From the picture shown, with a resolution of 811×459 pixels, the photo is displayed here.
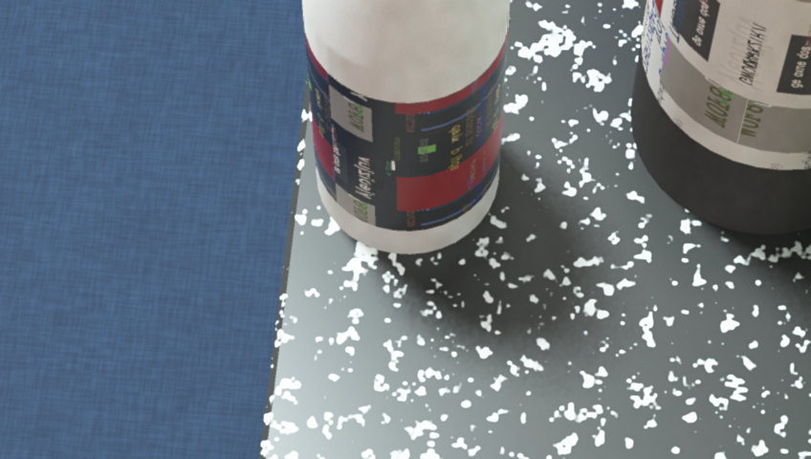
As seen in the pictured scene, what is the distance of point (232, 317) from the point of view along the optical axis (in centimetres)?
157.9

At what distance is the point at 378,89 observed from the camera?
0.604 metres

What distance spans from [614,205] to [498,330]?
0.052 m

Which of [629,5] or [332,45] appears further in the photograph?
[629,5]

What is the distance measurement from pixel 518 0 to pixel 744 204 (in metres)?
0.100

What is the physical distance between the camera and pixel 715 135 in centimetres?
64.8

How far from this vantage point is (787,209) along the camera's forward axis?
0.676 m

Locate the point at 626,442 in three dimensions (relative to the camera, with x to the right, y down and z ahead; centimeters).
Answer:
(6.1, 5.8, 66.1)

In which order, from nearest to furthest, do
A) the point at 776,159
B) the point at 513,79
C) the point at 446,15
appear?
the point at 446,15, the point at 776,159, the point at 513,79

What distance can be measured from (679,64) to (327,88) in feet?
0.308

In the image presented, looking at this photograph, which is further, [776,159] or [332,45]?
[776,159]

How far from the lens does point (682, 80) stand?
25.17 inches

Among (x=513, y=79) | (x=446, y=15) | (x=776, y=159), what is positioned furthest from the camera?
(x=513, y=79)

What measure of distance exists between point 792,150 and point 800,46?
54 millimetres

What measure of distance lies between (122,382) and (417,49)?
997 mm

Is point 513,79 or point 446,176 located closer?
point 446,176

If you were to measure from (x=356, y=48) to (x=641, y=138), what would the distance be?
12.8cm

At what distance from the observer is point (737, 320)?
0.677 meters

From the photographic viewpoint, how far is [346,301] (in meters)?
0.681

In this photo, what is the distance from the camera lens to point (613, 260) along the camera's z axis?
68.6 centimetres

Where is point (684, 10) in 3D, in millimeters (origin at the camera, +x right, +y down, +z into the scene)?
(71, -56, 614)

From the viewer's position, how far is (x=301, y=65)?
166.3 cm

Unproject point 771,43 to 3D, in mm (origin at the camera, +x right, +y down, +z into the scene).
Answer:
(91, -46, 597)
